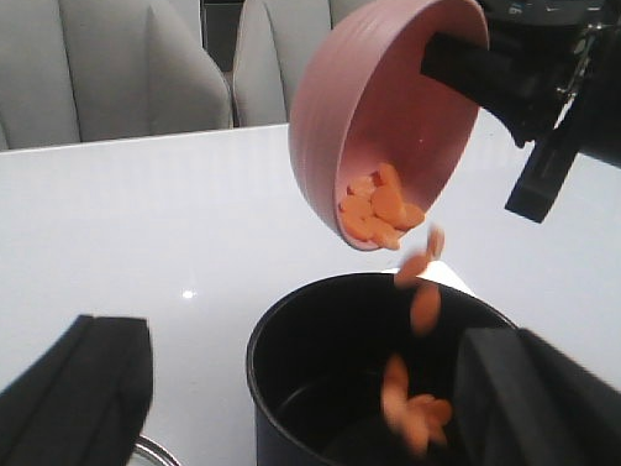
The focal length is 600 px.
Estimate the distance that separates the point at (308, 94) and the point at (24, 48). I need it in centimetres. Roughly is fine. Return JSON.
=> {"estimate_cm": 90}
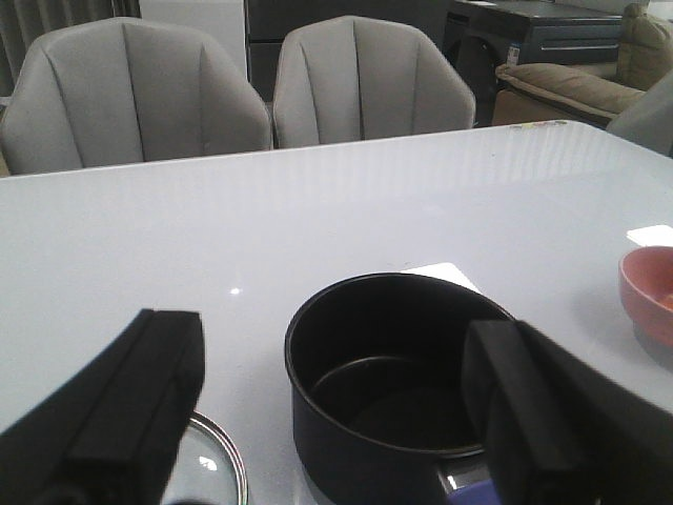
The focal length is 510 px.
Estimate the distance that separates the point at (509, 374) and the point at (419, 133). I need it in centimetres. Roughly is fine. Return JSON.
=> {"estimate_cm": 118}
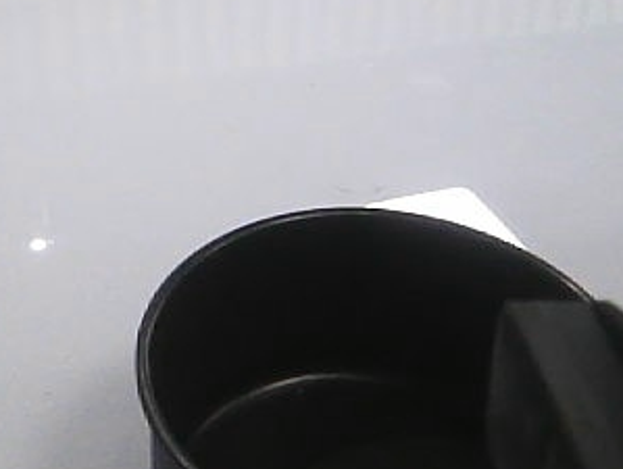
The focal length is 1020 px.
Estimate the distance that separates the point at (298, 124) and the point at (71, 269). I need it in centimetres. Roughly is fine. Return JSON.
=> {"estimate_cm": 20}
